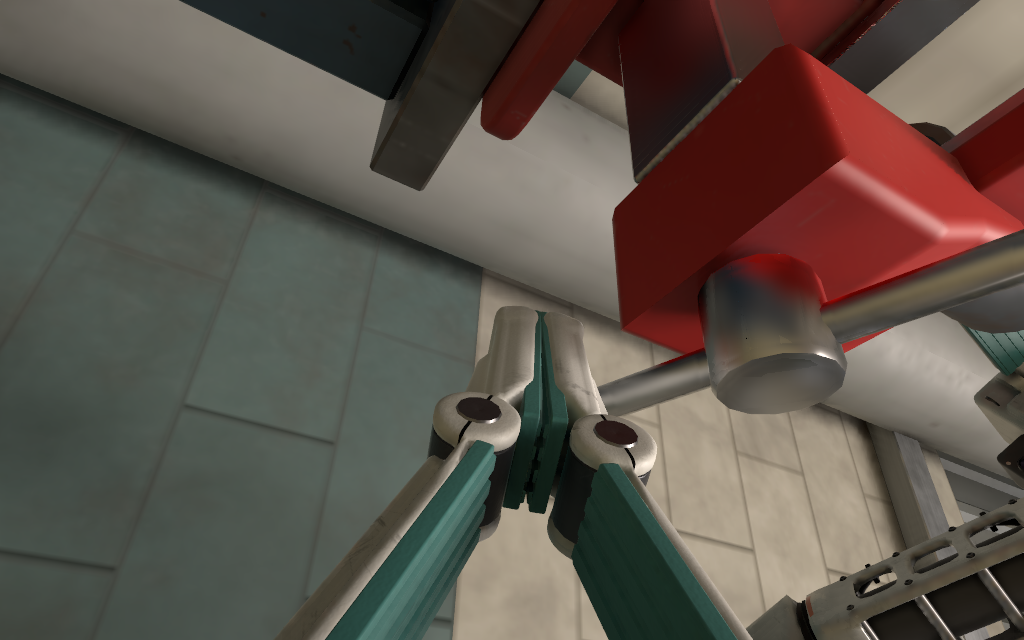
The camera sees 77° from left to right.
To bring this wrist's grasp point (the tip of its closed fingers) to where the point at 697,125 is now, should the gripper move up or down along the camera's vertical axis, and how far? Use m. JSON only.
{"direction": "up", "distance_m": 0.070}

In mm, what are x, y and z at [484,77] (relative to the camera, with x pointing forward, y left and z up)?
(281, 12, 106)

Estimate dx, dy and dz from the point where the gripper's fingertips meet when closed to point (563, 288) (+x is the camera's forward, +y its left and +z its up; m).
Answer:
(0.957, -0.085, 0.069)

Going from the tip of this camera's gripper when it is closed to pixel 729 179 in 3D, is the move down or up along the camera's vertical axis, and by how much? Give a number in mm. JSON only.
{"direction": "up", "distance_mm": 50}

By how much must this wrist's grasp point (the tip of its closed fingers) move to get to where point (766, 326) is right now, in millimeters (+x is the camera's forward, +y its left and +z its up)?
(-31, -50, 13)

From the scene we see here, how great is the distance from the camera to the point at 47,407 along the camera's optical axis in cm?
73.0

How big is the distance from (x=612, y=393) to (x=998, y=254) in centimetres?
8.9

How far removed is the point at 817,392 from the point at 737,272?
0.108 ft

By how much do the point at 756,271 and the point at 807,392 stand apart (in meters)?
0.030

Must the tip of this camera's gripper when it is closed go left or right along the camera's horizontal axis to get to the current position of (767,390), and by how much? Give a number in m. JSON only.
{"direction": "right", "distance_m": 0.053}

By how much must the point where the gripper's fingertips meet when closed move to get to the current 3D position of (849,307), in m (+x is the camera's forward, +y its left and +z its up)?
(-0.031, -0.068, 0.017)

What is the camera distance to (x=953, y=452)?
5.302 ft

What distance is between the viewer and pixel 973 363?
1415 mm

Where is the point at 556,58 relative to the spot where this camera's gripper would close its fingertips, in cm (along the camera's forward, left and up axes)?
(6.8, -1.1, 11.2)

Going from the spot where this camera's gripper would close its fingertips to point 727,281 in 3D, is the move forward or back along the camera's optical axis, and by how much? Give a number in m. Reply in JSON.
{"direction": "back", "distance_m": 0.018}

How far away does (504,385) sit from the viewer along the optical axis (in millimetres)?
136

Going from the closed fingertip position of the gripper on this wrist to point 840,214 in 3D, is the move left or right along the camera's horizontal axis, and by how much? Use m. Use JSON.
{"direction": "right", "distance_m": 0.068}

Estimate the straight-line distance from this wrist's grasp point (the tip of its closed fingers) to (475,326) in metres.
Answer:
0.951

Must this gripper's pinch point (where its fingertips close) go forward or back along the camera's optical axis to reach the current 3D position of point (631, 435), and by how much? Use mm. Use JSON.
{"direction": "back", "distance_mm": 47}

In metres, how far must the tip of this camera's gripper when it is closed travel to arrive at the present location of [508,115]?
0.132
